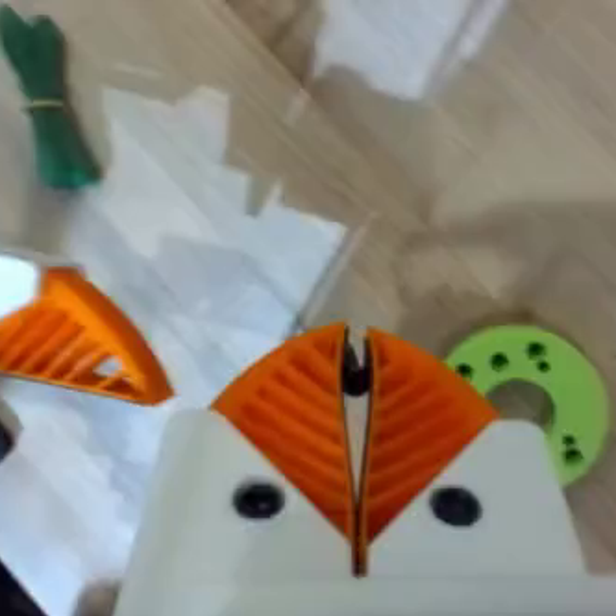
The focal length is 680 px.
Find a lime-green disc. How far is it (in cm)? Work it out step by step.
Pixel: (511, 352)
Opposite edges: (487, 329), (602, 450)
Size in the image = √((602 - 487)² + (450 - 329)²) = 167 px
Physical size ≈ 8.5 cm
Distance = focal length · physical size / size in the image = 680 · 8.5 / 167 = 34.6 cm
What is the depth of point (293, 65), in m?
0.375
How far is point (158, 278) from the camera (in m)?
0.406
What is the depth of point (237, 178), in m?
0.390
